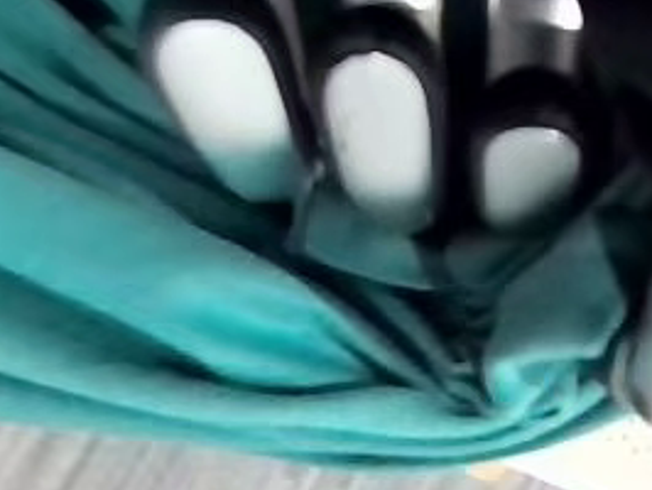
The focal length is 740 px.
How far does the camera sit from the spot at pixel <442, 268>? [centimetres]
11.1

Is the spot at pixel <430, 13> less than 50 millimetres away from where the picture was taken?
no

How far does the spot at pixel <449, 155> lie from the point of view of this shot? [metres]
0.103

